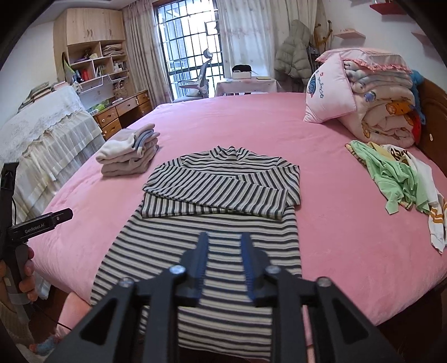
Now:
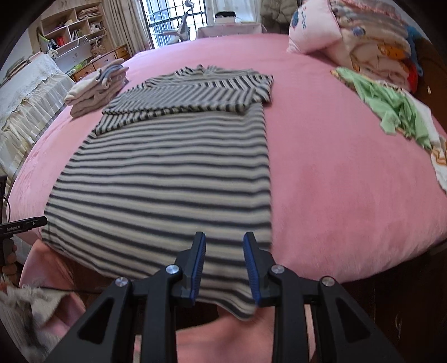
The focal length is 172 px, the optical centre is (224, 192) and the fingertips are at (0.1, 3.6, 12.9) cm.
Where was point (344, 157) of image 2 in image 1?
[352, 256]
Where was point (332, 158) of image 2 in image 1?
[344, 257]
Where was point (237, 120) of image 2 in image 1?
[276, 228]
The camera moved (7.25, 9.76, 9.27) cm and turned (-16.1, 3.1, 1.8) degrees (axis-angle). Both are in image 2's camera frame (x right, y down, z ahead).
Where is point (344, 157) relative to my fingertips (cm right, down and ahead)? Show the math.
In image 1: (352, 256)
Lens distortion: too large to triangulate
Estimated depth ≈ 21.4 cm
Right of the camera ≈ 18.6 cm
Down from the camera ≈ -5.4 cm
Offset = (right, down, depth) − fingertips = (18.6, -5.4, 21.4) − (0.1, 3.6, 12.9) = (18.5, -9.0, 8.5) cm
Between the fingers? no
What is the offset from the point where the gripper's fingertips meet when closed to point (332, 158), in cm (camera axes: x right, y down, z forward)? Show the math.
In image 1: (344, 257)
Lens distortion: too large to triangulate
Estimated depth ≈ 21.4 cm
Right of the camera ≈ 15.9 cm
Down from the camera ≈ -5.1 cm
Offset = (right, down, depth) − fingertips = (15.9, -5.1, 21.4) − (0.1, 3.6, 12.9) = (15.8, -8.7, 8.5) cm
Between the fingers? no
